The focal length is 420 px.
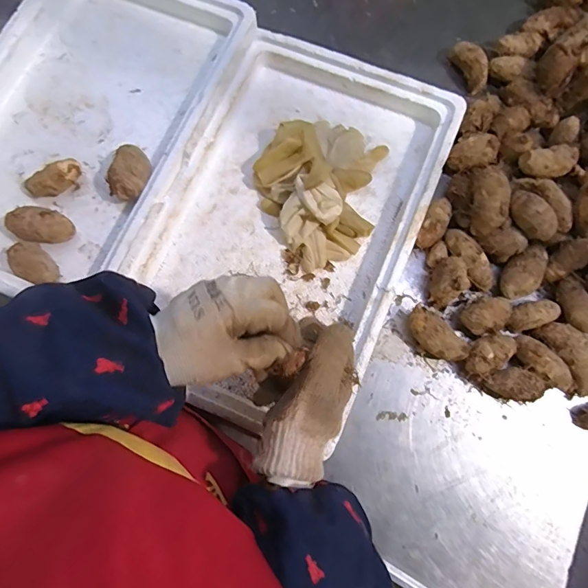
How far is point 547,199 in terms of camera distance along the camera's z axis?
0.478 meters

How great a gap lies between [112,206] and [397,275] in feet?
1.189

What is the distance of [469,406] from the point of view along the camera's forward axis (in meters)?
0.494

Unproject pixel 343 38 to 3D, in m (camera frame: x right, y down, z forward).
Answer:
(0.072, -0.374, 0.614)

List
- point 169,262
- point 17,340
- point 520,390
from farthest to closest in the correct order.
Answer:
point 169,262, point 520,390, point 17,340

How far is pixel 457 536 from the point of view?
465 mm

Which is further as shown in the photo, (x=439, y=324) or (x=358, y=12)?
(x=358, y=12)

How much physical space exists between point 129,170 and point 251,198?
148 millimetres

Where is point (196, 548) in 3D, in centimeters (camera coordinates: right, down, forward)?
(-5.1, 13.4, 22.2)

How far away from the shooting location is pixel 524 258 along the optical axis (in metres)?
0.499

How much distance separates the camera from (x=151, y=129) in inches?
21.76

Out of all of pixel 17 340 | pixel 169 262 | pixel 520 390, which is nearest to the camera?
pixel 17 340

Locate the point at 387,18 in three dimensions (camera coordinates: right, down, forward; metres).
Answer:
(0.136, -0.400, 0.611)

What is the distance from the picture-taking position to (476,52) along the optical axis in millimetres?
559

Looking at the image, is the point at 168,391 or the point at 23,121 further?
the point at 23,121

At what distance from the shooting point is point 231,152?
0.548 m

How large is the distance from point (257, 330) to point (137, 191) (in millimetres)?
285

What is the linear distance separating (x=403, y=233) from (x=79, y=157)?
419 mm

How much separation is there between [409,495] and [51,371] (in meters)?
0.390

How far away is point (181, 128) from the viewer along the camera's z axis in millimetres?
521

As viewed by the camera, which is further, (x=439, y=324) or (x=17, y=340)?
(x=439, y=324)

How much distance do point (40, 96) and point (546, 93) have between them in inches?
25.76

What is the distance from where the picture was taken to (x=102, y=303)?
32.7cm
